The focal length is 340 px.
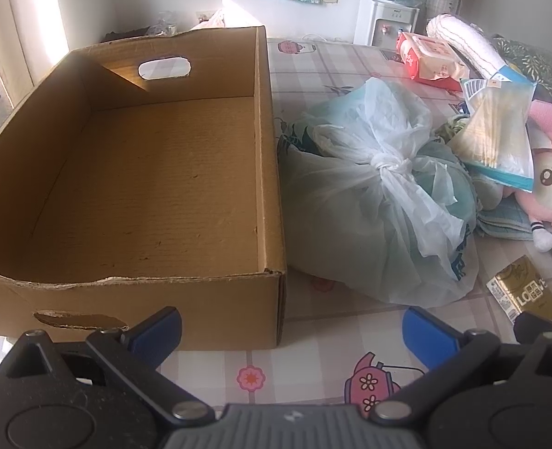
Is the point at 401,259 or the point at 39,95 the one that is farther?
the point at 39,95

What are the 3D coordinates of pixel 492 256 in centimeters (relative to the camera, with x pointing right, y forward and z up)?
(23.4, 32.0, -3.4)

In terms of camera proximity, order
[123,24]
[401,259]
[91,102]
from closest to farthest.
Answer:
1. [401,259]
2. [91,102]
3. [123,24]

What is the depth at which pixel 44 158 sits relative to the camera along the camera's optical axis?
0.352m

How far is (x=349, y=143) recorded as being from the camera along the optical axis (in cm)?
29.9

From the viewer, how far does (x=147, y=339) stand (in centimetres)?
10.4

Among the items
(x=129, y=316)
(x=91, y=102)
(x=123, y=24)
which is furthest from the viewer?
(x=123, y=24)

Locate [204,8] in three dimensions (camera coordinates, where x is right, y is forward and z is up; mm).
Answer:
(-423, 1667, 1239)

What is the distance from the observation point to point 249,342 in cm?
24.7

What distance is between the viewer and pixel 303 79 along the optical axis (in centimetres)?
53.2

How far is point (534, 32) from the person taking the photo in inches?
60.54

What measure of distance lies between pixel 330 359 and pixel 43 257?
314 millimetres

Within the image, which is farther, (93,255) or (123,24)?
(123,24)

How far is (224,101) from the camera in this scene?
482mm

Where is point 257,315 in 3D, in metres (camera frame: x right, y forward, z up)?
(-0.012, 0.208, -0.056)

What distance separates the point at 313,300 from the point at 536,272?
0.764 feet

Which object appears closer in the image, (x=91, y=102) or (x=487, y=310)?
(x=487, y=310)

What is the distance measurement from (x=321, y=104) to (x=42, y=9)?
5.300ft

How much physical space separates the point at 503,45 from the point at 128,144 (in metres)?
0.716

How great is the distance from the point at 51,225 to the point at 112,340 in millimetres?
336

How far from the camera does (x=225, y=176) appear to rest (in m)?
0.387

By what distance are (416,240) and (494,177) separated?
140 mm

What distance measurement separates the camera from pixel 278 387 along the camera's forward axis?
0.809 feet
